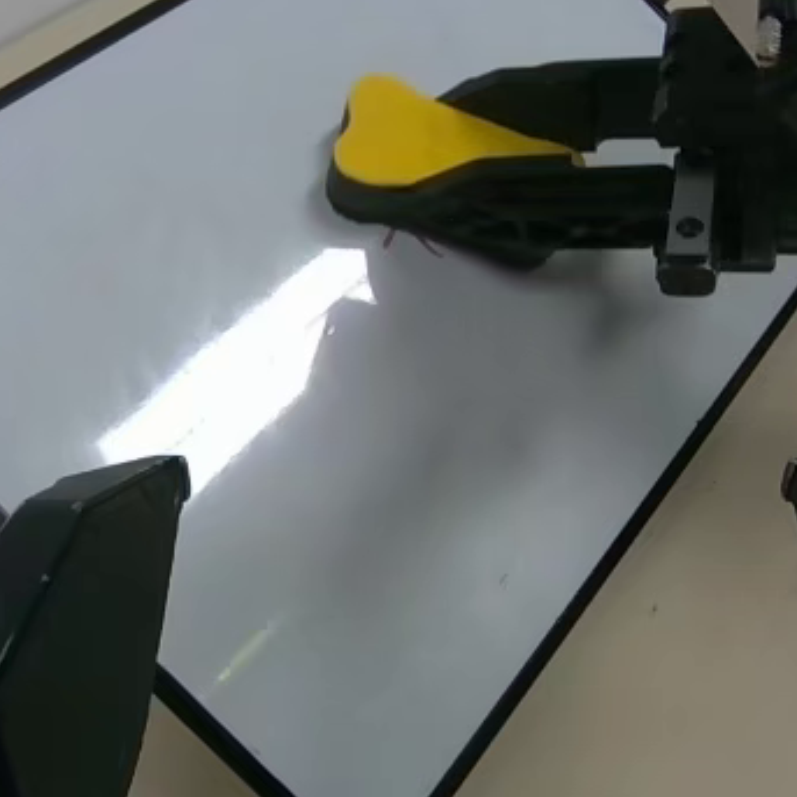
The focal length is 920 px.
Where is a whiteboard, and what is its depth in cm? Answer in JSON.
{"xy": [115, 273], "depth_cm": 21.2}
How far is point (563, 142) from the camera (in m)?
0.249
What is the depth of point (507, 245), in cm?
25.0
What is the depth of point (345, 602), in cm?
21.4
